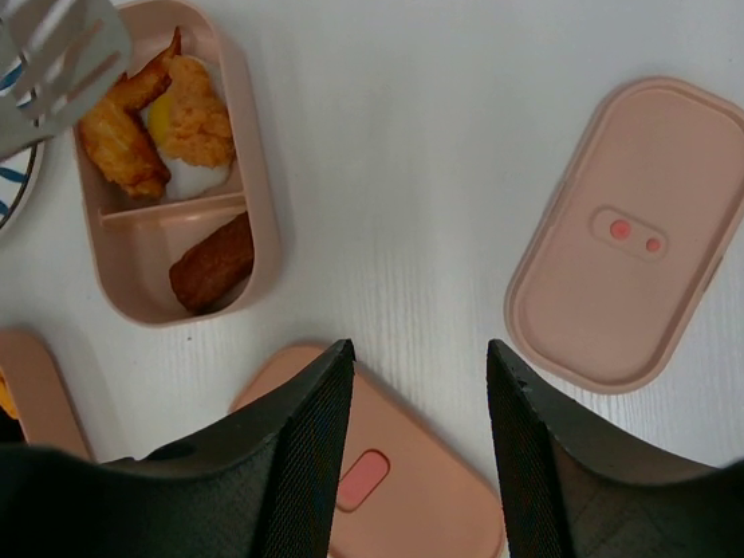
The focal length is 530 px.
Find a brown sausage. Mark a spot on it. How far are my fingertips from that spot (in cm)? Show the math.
Where the fingertips would meet: pixel (415, 345), depth ~ 14.9 cm
Brown sausage: pixel (219, 262), depth ~ 31.8 cm
Forward = object depth - fingertip depth = 31.8 - 14.9 = 16.9 cm
Right of the fingertips ~ -12.4 cm
Down from the fingertips ~ -2.7 cm
Distance = sqrt(forward**2 + right**2 + down**2) = sqrt(16.9**2 + (-12.4)**2 + (-2.7)**2) = 21.1 cm
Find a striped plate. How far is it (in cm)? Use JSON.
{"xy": [19, 169], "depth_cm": 34.7}
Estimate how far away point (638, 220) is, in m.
0.311
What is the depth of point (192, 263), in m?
0.322
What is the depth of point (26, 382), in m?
0.325
